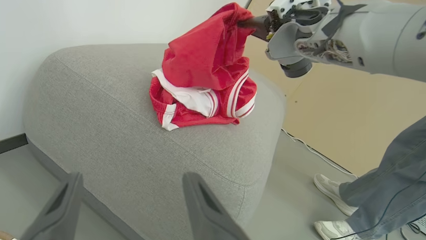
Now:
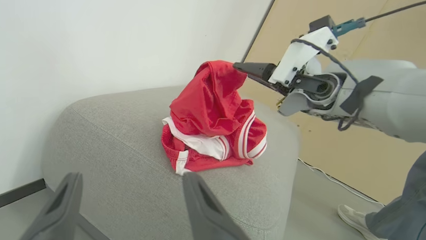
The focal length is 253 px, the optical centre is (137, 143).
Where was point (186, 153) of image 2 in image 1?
[174, 107]
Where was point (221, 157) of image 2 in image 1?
[209, 114]
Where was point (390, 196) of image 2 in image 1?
[364, 169]
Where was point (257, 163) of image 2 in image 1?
[243, 123]
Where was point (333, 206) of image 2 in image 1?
[310, 175]
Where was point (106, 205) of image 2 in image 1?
[89, 159]
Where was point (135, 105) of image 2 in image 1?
[123, 58]
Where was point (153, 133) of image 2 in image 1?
[140, 86]
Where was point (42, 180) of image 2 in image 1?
[23, 134]
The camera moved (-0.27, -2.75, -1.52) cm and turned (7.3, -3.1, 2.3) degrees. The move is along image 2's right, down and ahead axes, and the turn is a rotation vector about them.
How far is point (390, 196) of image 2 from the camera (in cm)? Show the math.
In image 1: (364, 169)
Lens distortion: too large to triangulate
Depth ≈ 132.1 cm
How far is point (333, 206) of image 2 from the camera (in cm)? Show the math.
In image 1: (310, 175)
Lens distortion: too large to triangulate
Depth ≈ 123.1 cm
